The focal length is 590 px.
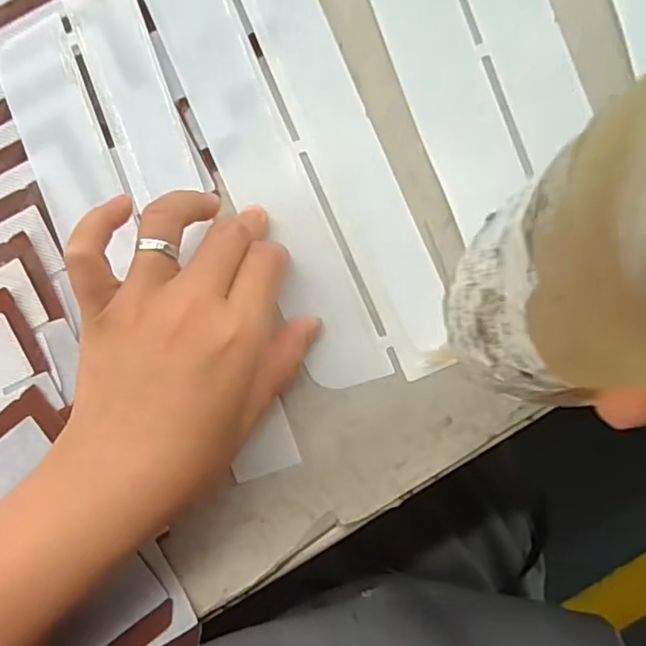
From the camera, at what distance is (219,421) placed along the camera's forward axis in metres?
0.202

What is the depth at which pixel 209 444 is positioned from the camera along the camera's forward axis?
0.201 m

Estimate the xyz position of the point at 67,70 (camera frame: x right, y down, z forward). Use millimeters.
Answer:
(-114, -111, 255)

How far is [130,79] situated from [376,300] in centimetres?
14.7

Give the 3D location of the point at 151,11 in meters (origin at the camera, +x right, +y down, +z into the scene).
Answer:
(-0.078, -0.136, 0.263)

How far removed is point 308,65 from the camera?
27.6 cm

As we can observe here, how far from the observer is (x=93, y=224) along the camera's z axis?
20.2 centimetres

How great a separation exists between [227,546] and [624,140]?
216 millimetres

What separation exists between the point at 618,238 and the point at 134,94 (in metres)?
0.218

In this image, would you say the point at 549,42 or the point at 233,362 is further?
the point at 549,42

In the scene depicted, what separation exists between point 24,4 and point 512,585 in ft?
1.510

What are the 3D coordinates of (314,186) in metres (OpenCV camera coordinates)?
(-0.006, -0.060, 0.274)

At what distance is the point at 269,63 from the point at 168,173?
0.066 m

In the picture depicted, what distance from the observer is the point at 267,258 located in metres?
0.224

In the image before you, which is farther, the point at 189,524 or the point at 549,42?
the point at 549,42

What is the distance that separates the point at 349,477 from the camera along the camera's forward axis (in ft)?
0.860

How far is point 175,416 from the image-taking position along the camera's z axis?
7.54 inches

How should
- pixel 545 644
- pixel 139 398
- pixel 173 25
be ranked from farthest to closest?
pixel 173 25 → pixel 545 644 → pixel 139 398

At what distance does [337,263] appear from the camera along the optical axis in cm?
27.3

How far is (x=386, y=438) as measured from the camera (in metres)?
0.267

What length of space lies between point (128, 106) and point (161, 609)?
22.8 centimetres

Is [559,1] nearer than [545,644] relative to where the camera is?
No

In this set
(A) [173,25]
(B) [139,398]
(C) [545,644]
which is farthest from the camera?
(A) [173,25]
